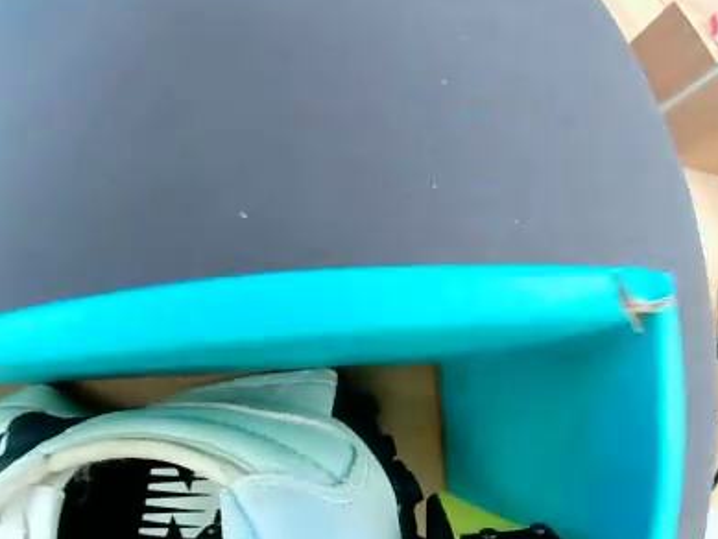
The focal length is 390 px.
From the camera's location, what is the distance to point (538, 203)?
0.209m

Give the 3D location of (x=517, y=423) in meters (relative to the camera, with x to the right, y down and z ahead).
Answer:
(0.045, 0.042, 0.097)

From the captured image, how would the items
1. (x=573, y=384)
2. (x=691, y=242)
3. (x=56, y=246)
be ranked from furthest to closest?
1. (x=691, y=242)
2. (x=56, y=246)
3. (x=573, y=384)

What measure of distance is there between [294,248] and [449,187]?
0.289ft

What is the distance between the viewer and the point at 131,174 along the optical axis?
19.5cm

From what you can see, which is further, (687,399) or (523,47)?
(523,47)

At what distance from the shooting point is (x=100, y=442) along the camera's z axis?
68 mm

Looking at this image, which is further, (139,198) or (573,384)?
(139,198)

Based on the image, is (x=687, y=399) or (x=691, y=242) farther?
(x=691, y=242)

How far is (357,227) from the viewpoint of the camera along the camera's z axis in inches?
7.70

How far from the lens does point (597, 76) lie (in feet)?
0.804

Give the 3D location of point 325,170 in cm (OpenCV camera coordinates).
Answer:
(-1.8, -5.3, 20.2)

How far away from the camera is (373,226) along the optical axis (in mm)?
196

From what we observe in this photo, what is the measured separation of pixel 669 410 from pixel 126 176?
250 millimetres

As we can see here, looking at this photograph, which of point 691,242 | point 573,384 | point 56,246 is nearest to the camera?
point 573,384

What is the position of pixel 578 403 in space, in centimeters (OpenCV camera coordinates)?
(4.5, 2.6, 6.8)

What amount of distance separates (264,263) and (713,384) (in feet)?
1.066

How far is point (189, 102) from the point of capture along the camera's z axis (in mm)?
208

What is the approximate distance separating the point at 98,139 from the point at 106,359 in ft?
0.735

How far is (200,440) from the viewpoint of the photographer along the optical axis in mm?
72

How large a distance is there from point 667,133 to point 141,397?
1.371ft

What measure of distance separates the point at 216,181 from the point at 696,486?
0.388m

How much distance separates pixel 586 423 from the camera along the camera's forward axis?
65mm
